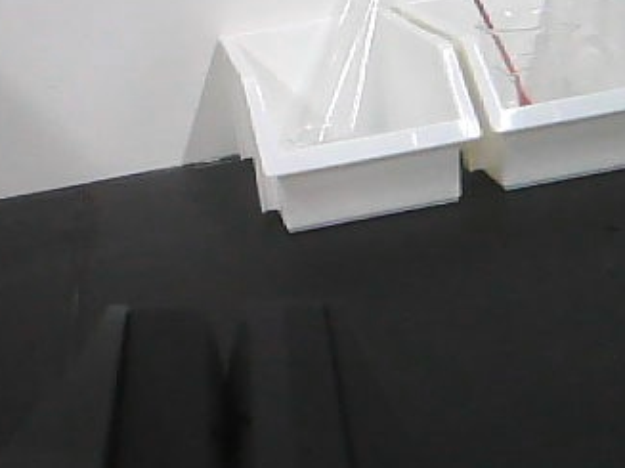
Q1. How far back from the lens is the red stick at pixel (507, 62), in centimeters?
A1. roughly 83.7 centimeters

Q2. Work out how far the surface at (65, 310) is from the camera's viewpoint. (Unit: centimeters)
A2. roughly 61.6 centimeters

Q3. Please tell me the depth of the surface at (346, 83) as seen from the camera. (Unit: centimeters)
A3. roughly 83.6 centimeters

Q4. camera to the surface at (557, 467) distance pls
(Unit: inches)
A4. roughly 16.8 inches

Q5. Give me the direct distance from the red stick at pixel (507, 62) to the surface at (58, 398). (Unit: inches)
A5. roughly 30.9 inches

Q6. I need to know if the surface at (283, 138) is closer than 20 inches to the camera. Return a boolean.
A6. false

